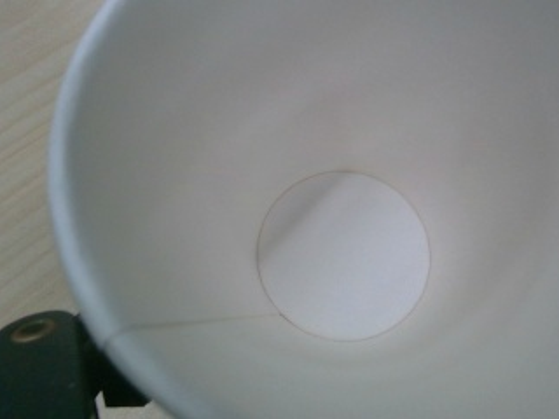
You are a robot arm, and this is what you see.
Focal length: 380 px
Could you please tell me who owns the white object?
Sorry, the photo can't show that.
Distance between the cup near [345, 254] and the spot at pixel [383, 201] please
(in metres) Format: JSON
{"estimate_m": 0.023}
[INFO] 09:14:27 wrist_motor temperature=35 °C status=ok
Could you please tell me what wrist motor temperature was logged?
35 °C
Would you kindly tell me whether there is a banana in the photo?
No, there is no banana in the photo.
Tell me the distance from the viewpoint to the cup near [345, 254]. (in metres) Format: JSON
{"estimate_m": 0.123}
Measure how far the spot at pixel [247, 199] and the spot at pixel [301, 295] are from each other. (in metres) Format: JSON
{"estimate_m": 0.034}
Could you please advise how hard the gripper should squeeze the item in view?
Gently, so it isn't crushed.
